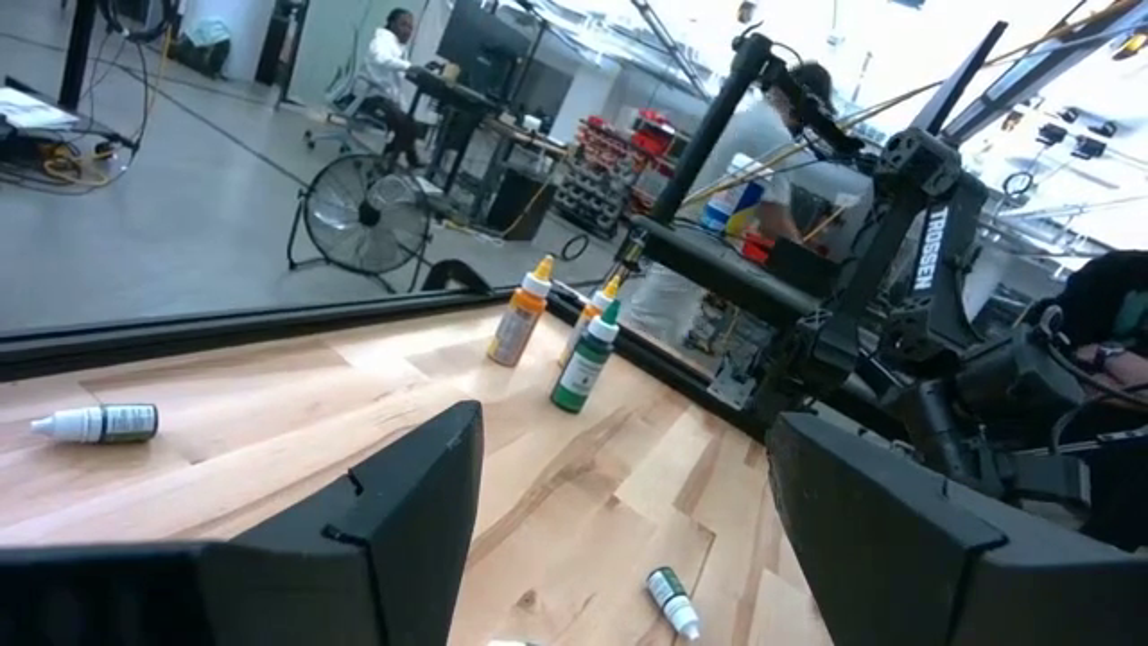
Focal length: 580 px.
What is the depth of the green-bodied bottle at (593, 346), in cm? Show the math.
True size: about 12.0 cm
Edge pixels: (563, 407), (617, 302)
Size in the image = sqrt((617 - 563)^2 + (407 - 302)^2) = 118 px
Distance from the camera = focal length * true size / size in the image = 580 * 12.0 / 118 = 59.0 cm
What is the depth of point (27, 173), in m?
2.451
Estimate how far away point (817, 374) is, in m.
0.691
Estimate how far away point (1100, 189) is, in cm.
345.8
